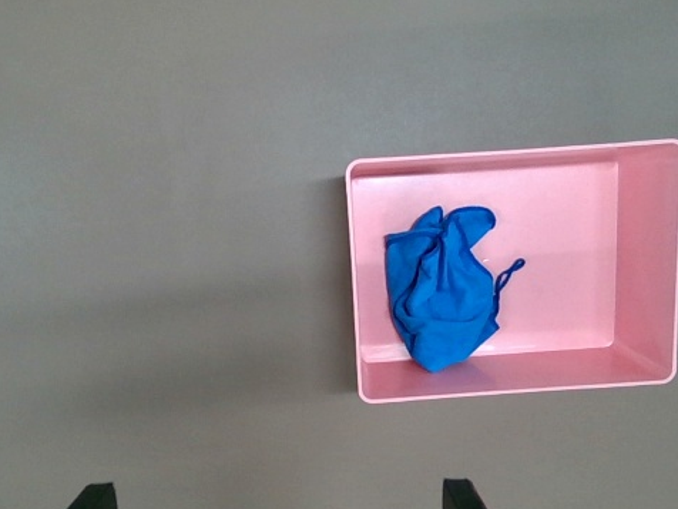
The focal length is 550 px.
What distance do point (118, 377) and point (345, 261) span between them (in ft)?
0.983

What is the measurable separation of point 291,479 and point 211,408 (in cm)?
13.2

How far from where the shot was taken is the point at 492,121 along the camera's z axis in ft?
2.016

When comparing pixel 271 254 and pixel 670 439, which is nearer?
pixel 271 254

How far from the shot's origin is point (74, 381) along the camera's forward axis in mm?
631

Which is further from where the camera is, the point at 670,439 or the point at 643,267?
the point at 670,439

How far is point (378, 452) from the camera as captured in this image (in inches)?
25.76

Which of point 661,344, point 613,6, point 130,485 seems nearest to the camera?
point 661,344

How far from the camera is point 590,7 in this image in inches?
23.80

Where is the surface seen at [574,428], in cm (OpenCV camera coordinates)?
(28.3, 20.9, 65.9)

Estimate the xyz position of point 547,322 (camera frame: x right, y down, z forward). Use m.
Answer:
(0.241, 0.080, 0.642)

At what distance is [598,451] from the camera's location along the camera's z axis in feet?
2.176

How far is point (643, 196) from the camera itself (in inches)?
23.08

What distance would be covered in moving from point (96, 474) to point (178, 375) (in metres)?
0.167

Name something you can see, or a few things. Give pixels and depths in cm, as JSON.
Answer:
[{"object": "pink bin", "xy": [648, 253], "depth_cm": 58.0}, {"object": "blue rag", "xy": [443, 302], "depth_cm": 60.3}]

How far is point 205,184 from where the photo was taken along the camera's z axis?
611 millimetres

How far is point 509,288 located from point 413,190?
0.158 meters

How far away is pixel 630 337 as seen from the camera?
0.618 m
